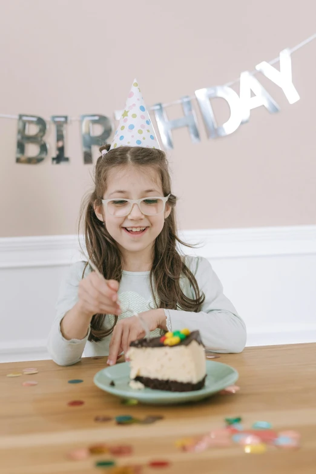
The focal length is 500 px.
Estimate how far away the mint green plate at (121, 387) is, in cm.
78.8
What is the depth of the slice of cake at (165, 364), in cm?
78.0
